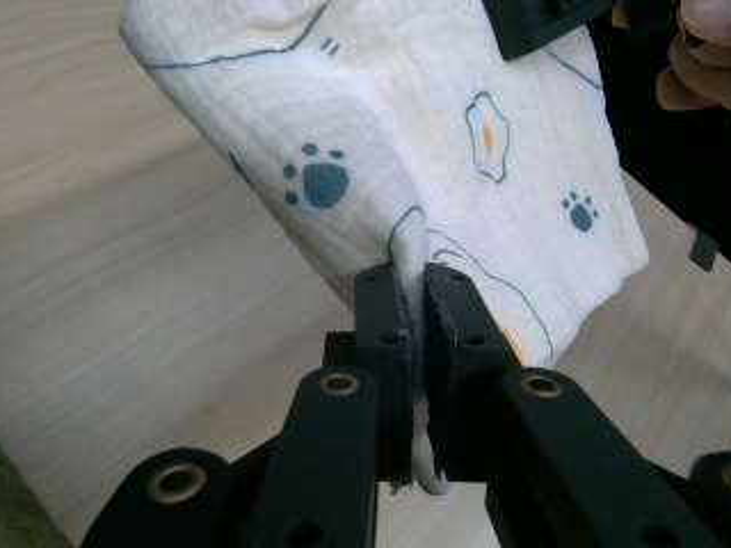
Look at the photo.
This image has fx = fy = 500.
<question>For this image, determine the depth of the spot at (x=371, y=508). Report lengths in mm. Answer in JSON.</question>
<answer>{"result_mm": 52}</answer>
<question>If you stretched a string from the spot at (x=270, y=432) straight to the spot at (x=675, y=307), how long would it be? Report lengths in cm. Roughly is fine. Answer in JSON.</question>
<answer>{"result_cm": 34}</answer>
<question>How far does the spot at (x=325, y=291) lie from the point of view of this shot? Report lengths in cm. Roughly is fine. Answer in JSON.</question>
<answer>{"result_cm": 30}</answer>
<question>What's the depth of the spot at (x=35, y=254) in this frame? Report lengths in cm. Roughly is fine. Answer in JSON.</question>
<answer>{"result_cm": 26}</answer>
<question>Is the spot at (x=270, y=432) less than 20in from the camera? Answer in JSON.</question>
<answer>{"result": true}</answer>
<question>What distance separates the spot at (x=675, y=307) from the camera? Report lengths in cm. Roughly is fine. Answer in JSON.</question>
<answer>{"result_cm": 40}</answer>
